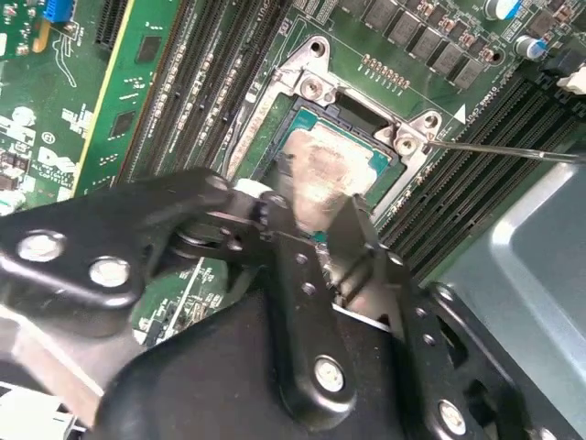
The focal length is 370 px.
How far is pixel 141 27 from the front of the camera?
11.0 centimetres

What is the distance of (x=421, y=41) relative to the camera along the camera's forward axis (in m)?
0.130

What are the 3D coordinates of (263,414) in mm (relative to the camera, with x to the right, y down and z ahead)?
(-4, 31, 57)

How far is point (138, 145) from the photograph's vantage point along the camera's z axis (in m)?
0.155

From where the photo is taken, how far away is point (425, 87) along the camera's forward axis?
0.144 m

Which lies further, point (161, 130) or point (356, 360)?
point (161, 130)

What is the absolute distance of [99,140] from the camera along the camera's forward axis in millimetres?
126

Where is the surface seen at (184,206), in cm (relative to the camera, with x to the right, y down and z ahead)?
(-2.7, -0.3, 9.2)

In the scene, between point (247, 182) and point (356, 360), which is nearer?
point (356, 360)

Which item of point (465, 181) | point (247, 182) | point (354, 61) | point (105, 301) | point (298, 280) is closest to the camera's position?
point (105, 301)

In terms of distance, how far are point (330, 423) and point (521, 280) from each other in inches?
5.43

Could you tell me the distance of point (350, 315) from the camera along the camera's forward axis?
89 millimetres

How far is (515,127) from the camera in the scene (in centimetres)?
15.3

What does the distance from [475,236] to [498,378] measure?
0.348 feet

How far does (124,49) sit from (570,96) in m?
0.161

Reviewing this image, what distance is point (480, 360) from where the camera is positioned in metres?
0.096

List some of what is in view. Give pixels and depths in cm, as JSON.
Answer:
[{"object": "thin lever rod", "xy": [504, 151], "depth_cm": 11.7}, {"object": "cpu", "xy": [325, 170], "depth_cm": 15.5}]

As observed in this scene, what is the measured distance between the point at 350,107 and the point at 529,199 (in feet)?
0.324
